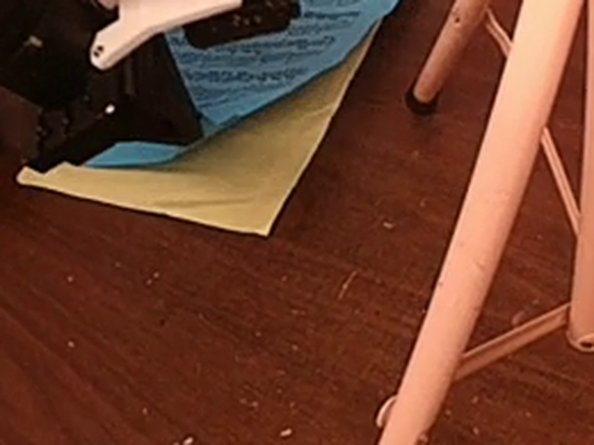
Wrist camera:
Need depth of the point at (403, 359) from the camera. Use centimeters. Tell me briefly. Along the camera's viewing axis, the point at (403, 359) is 38 cm out.
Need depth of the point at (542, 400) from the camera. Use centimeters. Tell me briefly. Along the camera's viewing axis, the point at (542, 400) is 35 cm out.
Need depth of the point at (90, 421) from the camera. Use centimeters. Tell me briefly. Along the camera's viewing axis, the point at (90, 421) is 40 cm out.
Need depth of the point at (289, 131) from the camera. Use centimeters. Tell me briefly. Along the camera's viewing axis, the point at (289, 131) is 50 cm out.
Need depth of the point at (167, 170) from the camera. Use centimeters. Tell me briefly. Along the camera's viewing axis, the point at (167, 170) is 50 cm out.
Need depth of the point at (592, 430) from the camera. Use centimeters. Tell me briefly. Along the camera's viewing axis, the point at (592, 430) is 33 cm out.
